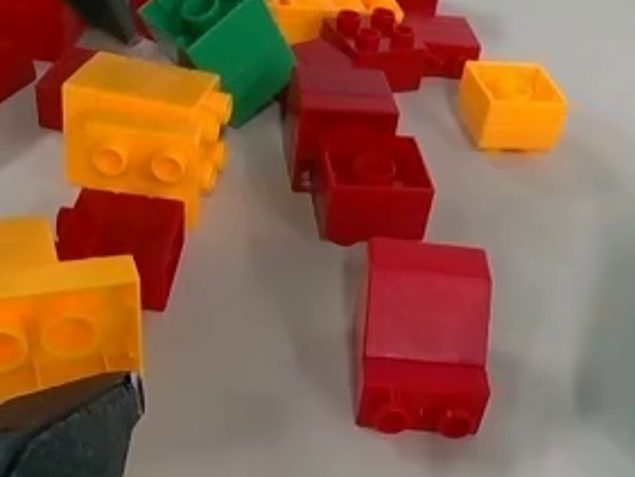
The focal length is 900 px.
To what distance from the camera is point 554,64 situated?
0.392m

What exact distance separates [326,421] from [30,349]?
0.228ft

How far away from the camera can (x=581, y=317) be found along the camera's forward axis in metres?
0.256

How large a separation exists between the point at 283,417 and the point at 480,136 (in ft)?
0.472

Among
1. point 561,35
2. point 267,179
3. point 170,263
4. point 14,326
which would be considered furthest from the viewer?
point 561,35

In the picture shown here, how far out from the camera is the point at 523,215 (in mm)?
295

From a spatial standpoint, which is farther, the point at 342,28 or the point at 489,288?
the point at 342,28

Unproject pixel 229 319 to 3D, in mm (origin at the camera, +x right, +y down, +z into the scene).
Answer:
(-23, 22, 239)

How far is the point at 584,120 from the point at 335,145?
130 mm

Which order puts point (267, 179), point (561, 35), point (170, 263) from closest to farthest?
point (170, 263) < point (267, 179) < point (561, 35)

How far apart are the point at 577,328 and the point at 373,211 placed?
0.068 metres

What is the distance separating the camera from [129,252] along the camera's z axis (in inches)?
9.21

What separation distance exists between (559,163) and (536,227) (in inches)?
1.73

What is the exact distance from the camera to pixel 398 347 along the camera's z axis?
0.703ft

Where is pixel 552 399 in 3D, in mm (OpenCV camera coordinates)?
(62, 42, 228)

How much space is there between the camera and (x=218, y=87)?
27.4 cm

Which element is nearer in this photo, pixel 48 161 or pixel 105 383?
pixel 105 383

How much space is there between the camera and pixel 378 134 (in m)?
0.278

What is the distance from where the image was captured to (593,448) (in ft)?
0.706

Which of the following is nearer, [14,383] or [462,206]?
[14,383]

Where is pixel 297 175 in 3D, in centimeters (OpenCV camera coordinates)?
(-0.6, -1.9, 28.4)

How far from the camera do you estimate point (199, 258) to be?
256 mm

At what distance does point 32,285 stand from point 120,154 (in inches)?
2.49
